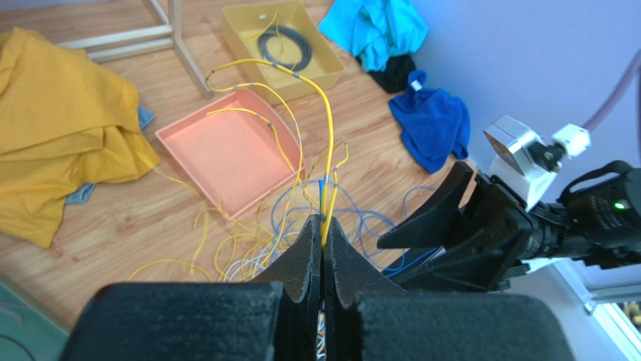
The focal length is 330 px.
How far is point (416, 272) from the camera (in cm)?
28.6
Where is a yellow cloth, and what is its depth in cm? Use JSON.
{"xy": [72, 138], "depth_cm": 39.0}
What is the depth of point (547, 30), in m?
0.60
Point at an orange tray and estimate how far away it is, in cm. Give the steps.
Pixel: (221, 143)
Opposite edges: (205, 106), (265, 195)
Span in pixels = √((265 - 205)² + (195 - 106)²) = 107 px
Real span ≈ 18.9 cm
Depth = focal length × real span / span in pixels = 330 × 18.9 / 107 = 58.3 cm
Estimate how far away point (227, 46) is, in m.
0.67
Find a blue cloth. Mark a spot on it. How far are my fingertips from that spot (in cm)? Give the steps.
Where the fingertips would meet: at (323, 225), depth ≈ 14.9 cm
Blue cloth: at (430, 113), depth ≈ 72.3 cm
Ahead = object depth - fingertip depth = 72.3 - 14.9 = 57.4 cm
Right of the fingertips ≈ 23.7 cm
Down from the fingertips ≈ -17.5 cm
Total distance = √(ahead² + right² + down²) = √(57.4² + 23.7² + (-17.5)²) = 64.5 cm
